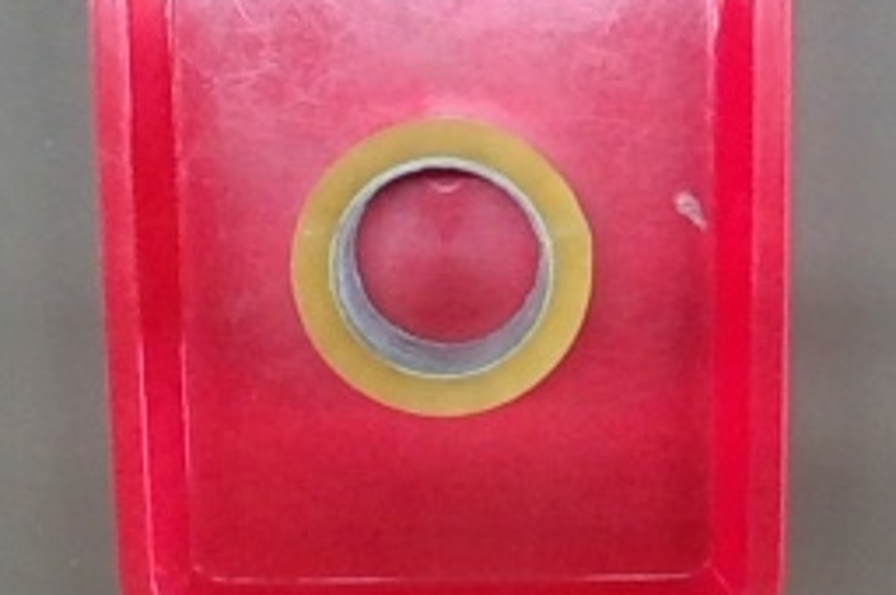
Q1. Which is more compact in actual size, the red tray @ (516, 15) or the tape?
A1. tape

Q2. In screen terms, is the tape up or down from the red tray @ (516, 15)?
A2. down

